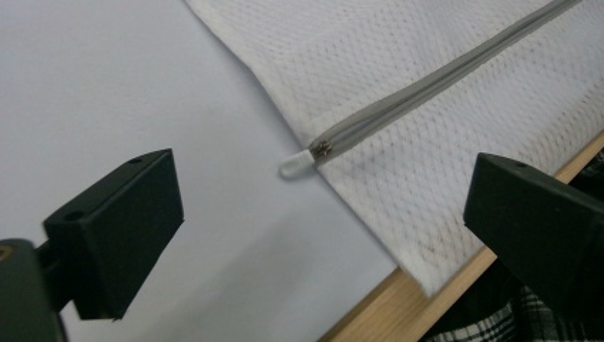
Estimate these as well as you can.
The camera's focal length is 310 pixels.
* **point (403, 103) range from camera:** 0.202 m
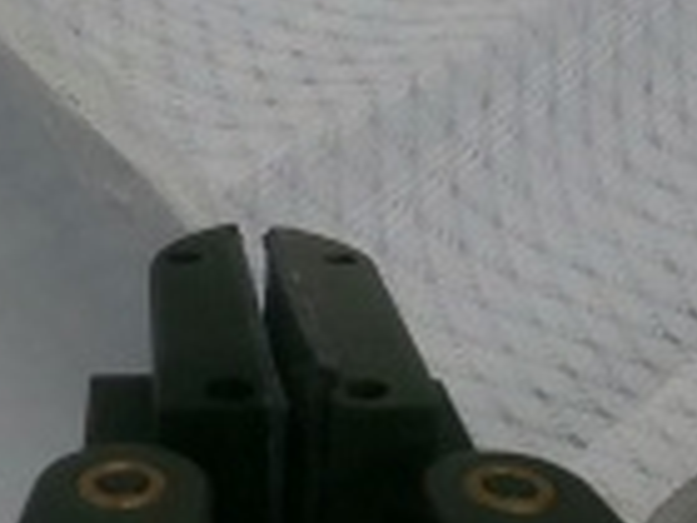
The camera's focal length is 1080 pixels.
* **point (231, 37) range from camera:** 0.167 m
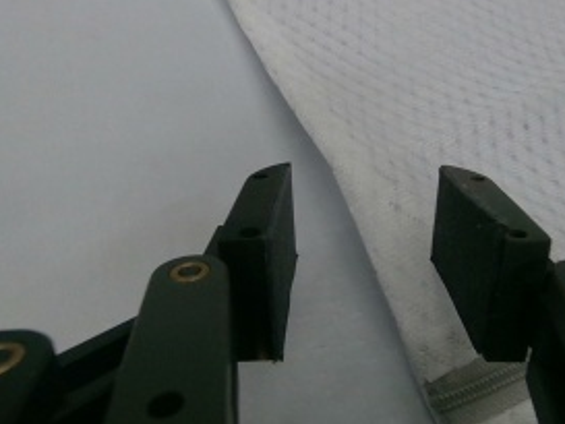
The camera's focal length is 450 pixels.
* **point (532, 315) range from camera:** 0.073 m
